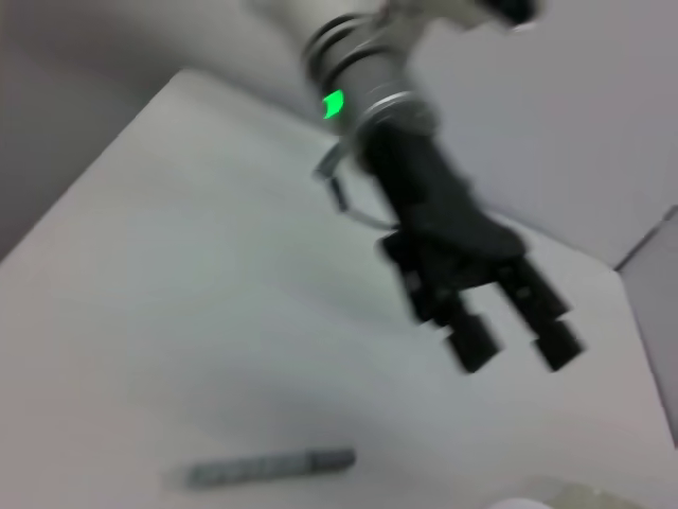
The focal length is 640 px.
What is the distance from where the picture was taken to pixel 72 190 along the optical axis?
53.0cm

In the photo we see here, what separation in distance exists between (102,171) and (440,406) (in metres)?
0.35

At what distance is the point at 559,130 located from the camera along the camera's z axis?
2.421ft

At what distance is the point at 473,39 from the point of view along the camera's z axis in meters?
0.69

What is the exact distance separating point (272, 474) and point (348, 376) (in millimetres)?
115

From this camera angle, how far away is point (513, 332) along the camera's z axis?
2.099 ft

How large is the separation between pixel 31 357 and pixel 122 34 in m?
0.46

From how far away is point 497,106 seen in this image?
2.407ft

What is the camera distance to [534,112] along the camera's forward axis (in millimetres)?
730

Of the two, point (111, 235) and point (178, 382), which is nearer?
point (178, 382)

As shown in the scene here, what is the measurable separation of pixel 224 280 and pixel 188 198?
3.87 inches

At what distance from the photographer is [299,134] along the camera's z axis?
2.424 feet

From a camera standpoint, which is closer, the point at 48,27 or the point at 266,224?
the point at 266,224

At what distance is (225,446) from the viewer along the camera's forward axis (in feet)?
1.39

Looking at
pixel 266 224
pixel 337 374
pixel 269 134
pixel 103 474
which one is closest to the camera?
pixel 103 474

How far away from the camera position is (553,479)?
517mm

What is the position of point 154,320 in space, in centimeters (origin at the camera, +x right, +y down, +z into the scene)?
(-14.0, 4.7, 47.1)

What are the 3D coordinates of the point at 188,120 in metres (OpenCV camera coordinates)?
(-0.163, -0.140, 0.666)

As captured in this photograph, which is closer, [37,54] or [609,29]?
[609,29]

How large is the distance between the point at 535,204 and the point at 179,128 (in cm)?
43.4

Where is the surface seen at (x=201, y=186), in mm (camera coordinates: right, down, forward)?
(-135, -65, 602)

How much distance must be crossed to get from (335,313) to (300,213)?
0.13 metres

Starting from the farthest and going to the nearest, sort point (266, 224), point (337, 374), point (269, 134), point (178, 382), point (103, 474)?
point (269, 134) > point (266, 224) > point (337, 374) > point (178, 382) > point (103, 474)
